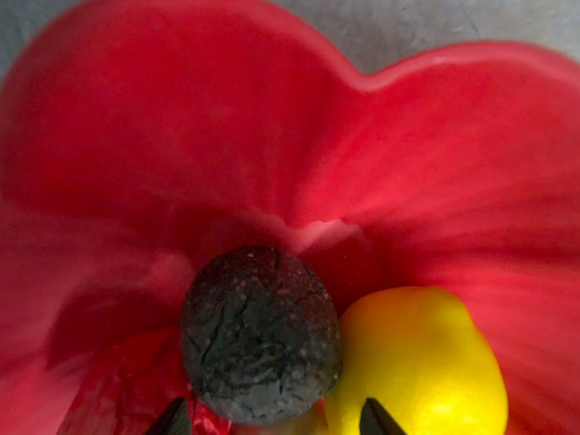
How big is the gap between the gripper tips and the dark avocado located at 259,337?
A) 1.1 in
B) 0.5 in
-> A)
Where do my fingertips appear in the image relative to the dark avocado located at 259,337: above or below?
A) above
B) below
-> B)
